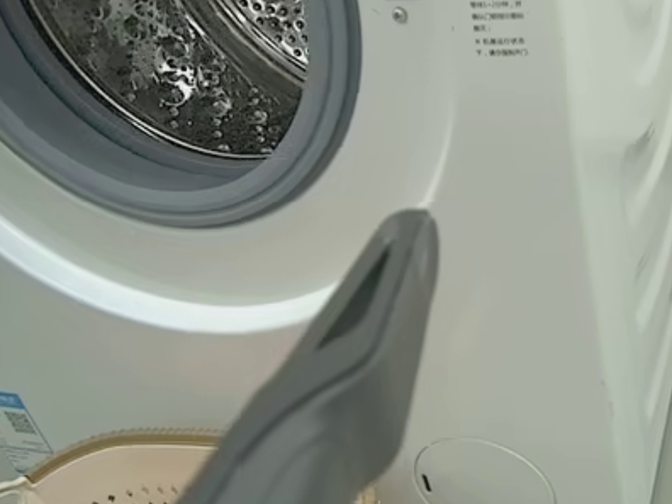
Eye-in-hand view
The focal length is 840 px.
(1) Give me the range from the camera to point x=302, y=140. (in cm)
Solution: 52.8 cm
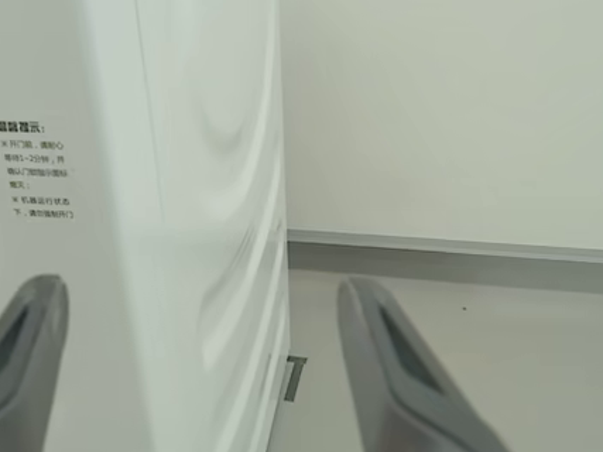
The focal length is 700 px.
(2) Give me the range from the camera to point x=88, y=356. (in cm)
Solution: 31.8 cm
